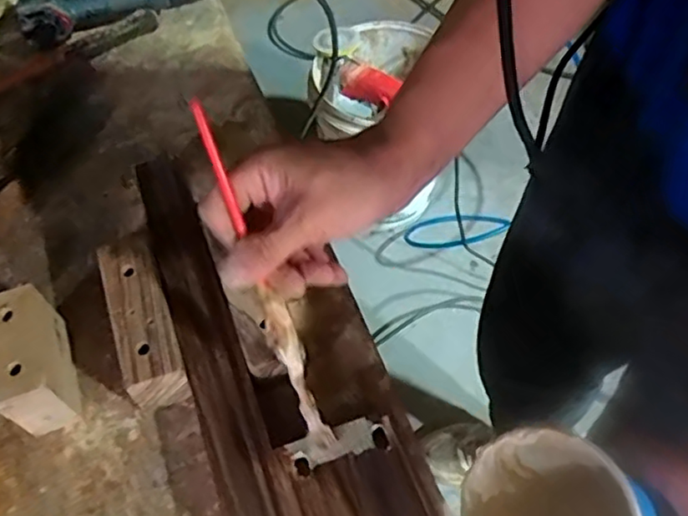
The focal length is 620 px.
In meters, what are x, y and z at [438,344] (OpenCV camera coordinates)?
(0.189, 0.173, 1.252)

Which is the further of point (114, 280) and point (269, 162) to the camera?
point (114, 280)

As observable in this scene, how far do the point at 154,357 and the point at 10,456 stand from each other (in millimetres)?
145

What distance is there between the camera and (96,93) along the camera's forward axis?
0.661 metres

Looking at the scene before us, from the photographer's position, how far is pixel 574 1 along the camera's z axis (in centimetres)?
36.8

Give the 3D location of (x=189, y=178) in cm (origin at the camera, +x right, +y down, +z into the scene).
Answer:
(-15.4, -7.9, 60.6)

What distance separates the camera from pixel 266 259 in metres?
0.376

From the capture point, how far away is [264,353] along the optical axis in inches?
18.06

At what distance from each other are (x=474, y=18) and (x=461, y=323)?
97.2cm

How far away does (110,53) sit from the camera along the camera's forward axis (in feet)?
2.267

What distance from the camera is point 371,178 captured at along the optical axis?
0.362m

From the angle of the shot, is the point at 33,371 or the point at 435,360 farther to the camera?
the point at 435,360

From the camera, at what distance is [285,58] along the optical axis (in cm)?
187.4

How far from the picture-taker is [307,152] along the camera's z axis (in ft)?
1.213

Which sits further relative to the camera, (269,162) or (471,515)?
(269,162)

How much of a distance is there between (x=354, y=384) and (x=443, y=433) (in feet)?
2.356

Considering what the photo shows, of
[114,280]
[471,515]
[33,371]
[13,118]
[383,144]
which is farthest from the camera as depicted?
[13,118]

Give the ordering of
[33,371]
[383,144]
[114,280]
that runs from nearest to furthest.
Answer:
[383,144] < [33,371] < [114,280]

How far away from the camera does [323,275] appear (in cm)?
40.2

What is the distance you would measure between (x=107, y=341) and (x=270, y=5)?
1.532 metres

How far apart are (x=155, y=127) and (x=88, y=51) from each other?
0.428ft

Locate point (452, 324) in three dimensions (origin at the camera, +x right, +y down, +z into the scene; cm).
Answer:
(21.8, 13.5, 127.1)

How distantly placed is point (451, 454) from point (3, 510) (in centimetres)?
83.6
